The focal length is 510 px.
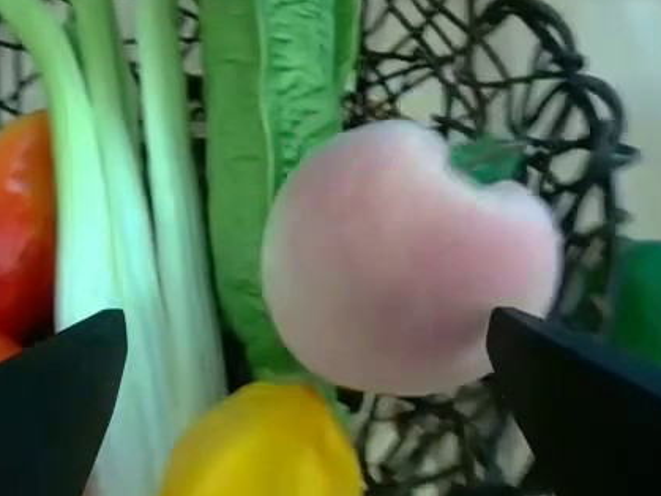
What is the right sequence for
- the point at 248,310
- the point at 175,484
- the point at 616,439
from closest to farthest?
the point at 616,439 → the point at 175,484 → the point at 248,310

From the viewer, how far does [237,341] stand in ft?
0.60

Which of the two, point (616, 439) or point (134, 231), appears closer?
point (616, 439)

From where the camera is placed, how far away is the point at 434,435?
8.34 inches

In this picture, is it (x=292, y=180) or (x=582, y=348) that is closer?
(x=582, y=348)

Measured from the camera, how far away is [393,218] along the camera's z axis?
4.95 inches

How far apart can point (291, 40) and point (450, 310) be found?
0.11 metres

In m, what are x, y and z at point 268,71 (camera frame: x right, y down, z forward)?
(-0.021, -0.059, 0.172)

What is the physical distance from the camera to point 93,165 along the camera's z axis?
18.9cm

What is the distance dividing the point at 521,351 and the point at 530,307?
3.7 centimetres

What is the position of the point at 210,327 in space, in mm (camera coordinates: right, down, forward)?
(-43, 28, 177)

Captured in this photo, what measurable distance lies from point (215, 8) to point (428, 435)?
0.18 meters

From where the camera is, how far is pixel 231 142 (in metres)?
0.18

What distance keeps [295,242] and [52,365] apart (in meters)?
0.07

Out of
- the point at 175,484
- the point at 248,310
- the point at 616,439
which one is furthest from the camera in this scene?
the point at 248,310

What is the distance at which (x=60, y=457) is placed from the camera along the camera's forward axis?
0.246 ft

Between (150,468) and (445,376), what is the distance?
89 millimetres

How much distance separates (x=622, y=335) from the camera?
212 millimetres

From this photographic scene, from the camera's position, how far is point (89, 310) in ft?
0.55

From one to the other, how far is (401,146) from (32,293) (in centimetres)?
15.0

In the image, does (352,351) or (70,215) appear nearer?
(352,351)

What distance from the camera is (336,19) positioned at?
0.19 m

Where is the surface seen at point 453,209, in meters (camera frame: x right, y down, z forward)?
(0.029, -0.009, 0.127)
